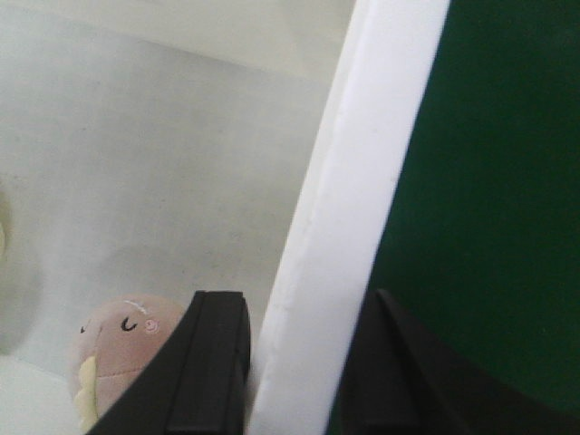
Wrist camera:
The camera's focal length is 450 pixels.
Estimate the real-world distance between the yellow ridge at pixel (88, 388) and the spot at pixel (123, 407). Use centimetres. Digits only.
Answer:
19.6
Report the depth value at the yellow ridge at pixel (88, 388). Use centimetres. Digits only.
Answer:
24.0
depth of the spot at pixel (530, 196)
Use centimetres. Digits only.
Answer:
34.2
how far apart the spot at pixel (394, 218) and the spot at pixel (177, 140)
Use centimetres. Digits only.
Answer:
17.4
